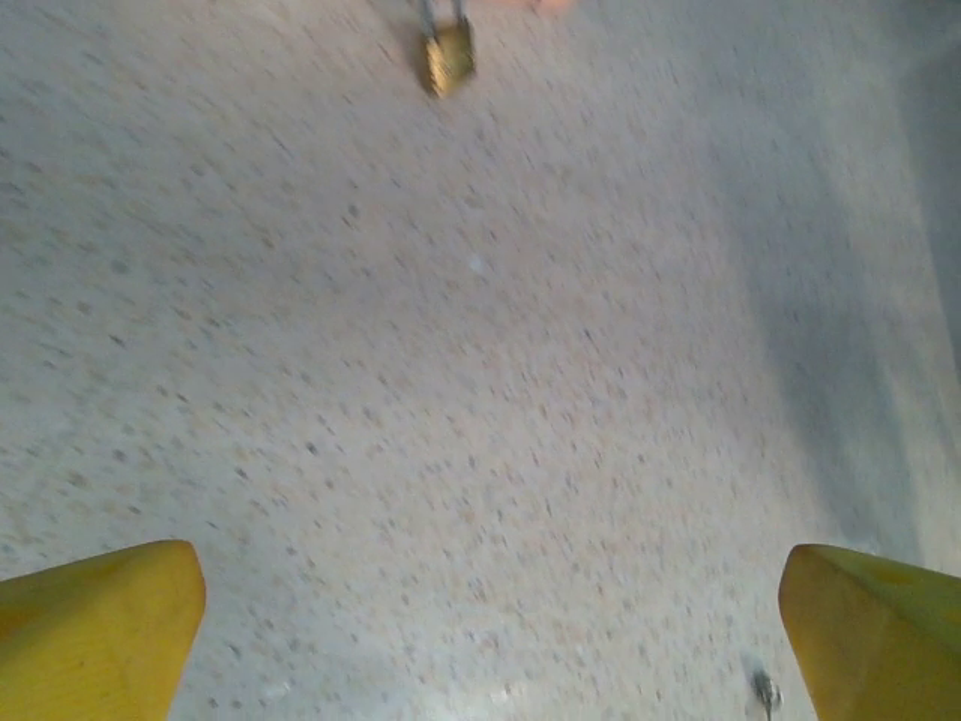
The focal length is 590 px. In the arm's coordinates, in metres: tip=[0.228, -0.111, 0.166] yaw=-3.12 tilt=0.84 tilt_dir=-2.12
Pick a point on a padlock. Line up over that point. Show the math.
Padlock: at (448, 41)
Going straight down, the gripper lands at: (283, 518)
Error right in the picture ≈ 0.054 m
Error up in the picture ≈ 0.216 m
Picture right, in the arm's axes = (cos(yaw), sin(yaw)) = (cos(-3.12), sin(-3.12)) = (-1.000, -0.022)
Picture up, in the arm's axes = (-sin(yaw), cos(yaw)) = (0.022, -1.000)
Move = error right × picture right + error up × picture up = 0.054 × (-1.000, -0.022) + 0.216 × (0.022, -1.000) = (-0.049, -0.217) m
Target = tip + move = (0.228, -0.111) + (-0.049, -0.217) = (0.179, -0.328) m
Distance to move = √((-0.049)² + (-0.217)²) = 0.222 m
Lined up before moving (within 0.02 m)? 0.222 ≥ 0.02, so no
